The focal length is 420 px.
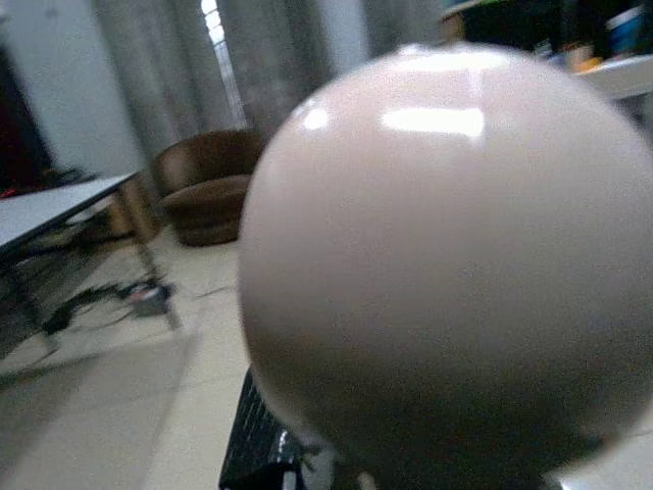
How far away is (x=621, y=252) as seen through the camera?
63 millimetres

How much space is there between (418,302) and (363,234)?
0.013 meters

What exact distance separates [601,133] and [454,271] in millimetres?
38

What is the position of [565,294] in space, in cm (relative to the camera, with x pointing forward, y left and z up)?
(6.2, -3.5, -0.7)

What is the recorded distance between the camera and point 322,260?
0.067m

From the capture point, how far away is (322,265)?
0.068 metres

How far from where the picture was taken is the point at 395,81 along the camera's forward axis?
2.99 inches

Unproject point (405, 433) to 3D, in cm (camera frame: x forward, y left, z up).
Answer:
(7.2, -1.3, -3.3)

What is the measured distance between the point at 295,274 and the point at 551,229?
41 millimetres

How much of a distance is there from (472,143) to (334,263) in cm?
2.9

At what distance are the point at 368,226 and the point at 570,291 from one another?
1.25 inches

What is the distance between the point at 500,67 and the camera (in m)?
0.076

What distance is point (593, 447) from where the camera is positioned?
0.079m

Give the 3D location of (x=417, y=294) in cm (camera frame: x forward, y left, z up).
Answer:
(6.2, -1.3, -0.7)

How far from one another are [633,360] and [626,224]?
0.024 metres

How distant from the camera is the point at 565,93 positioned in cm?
7.4

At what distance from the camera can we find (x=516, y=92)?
7.2 centimetres

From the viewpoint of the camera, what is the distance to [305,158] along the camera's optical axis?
0.241ft
